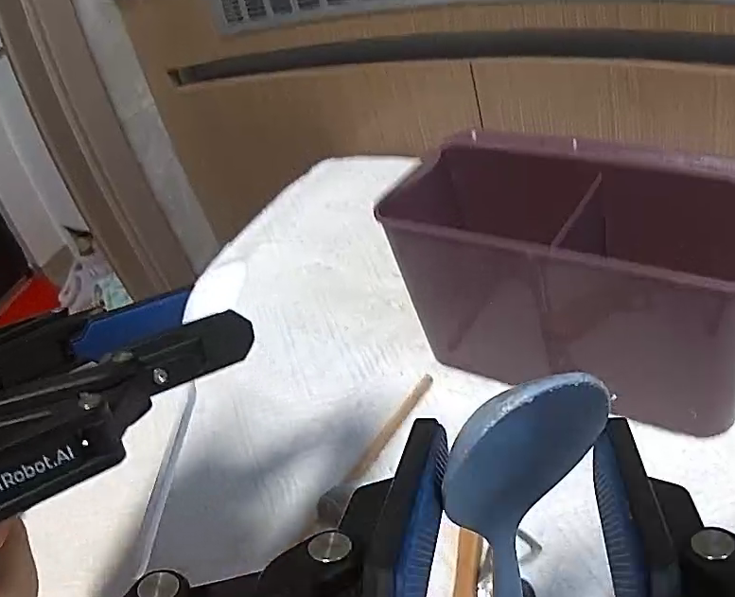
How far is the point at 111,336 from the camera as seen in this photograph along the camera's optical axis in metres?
0.211

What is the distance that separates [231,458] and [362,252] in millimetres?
190

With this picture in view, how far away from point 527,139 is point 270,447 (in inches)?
9.11

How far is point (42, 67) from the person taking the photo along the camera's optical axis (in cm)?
63.2

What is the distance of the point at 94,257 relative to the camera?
1700mm

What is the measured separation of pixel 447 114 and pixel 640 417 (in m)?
0.338

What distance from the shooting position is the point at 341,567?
8.1cm

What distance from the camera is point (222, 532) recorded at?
11.95 inches

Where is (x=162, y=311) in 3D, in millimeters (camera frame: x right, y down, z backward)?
(-83, 5, -223)

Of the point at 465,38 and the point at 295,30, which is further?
the point at 295,30

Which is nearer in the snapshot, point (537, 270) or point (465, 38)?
point (537, 270)

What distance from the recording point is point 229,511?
313 millimetres

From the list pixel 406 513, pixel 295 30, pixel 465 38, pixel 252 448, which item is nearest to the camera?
pixel 406 513

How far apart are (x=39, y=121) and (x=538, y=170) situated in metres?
0.758

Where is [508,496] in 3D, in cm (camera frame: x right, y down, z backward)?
(2.8, 4.2, -11.6)

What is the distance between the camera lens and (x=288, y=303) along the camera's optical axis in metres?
0.435

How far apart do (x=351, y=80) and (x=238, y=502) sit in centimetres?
40.0

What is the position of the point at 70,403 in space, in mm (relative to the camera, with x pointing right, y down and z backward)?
(-83, 28, -143)

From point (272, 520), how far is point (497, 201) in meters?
0.218

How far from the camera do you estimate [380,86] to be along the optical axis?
1.727 ft

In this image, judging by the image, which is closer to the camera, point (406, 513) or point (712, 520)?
point (406, 513)

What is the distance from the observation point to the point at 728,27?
306 mm

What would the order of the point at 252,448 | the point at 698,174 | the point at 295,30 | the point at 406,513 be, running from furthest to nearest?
the point at 295,30 → the point at 252,448 → the point at 698,174 → the point at 406,513
